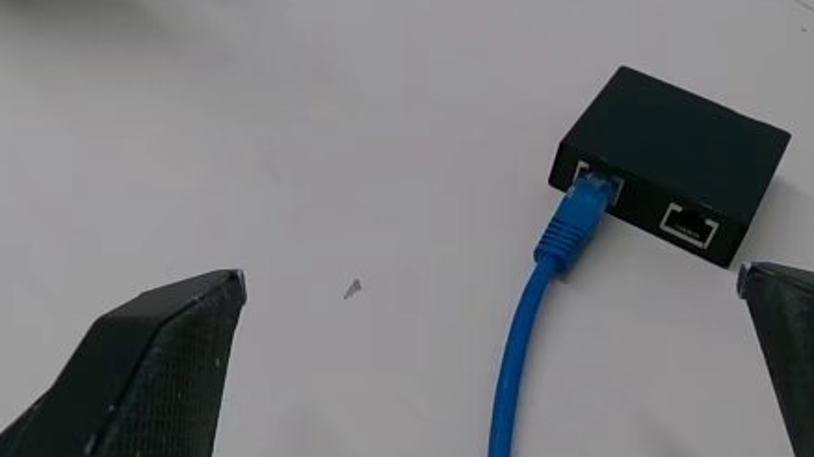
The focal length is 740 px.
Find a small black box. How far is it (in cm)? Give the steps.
Location: (695, 164)
Edge pixels: (581, 118), (759, 202)
Apparent size = sqrt((759 - 581)^2 + (202 - 118)^2) = 197 px
Actual size ≈ 5.1 cm
Depth = focal length * actual size / apparent size = 740 * 5.1 / 197 = 19.2 cm
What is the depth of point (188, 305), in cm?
8.2
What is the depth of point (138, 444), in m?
0.07
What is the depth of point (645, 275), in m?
0.19
